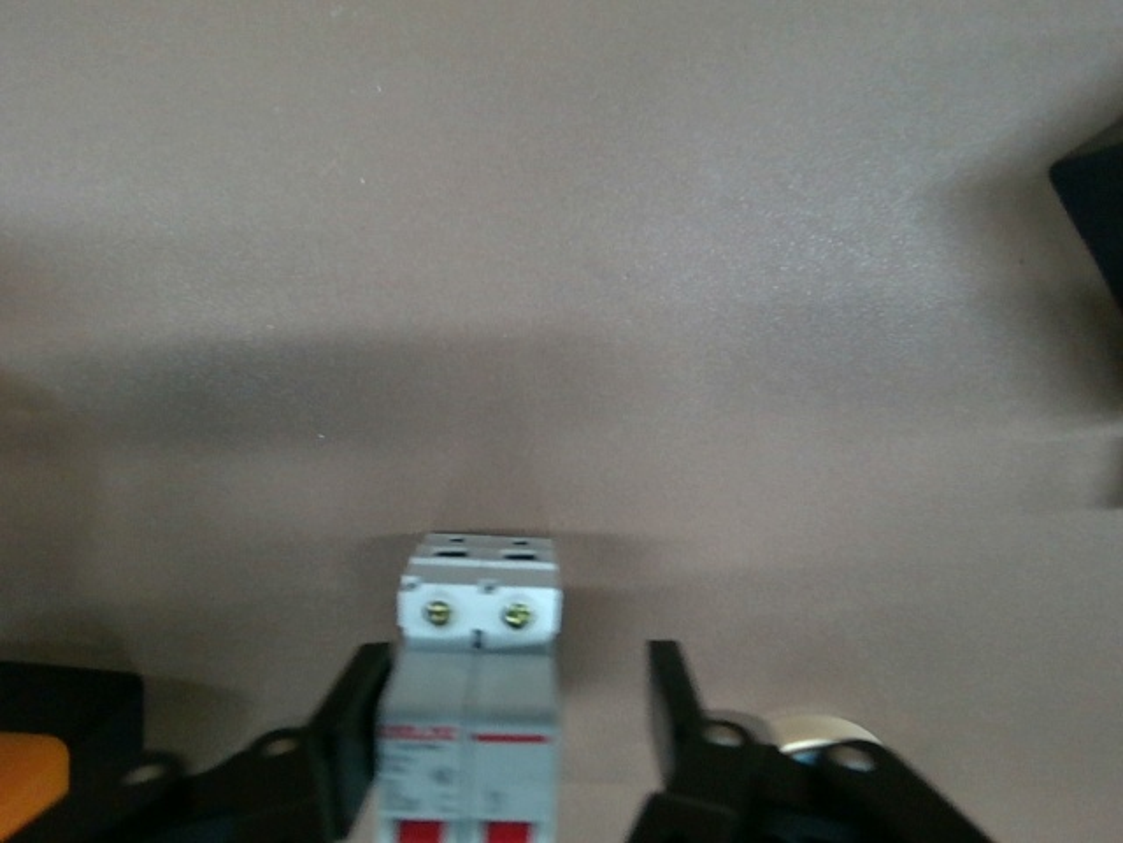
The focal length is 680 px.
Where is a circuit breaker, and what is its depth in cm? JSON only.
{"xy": [472, 701], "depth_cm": 13.5}
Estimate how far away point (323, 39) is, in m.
0.172
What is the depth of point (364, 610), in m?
0.197
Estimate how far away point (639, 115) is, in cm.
17.5
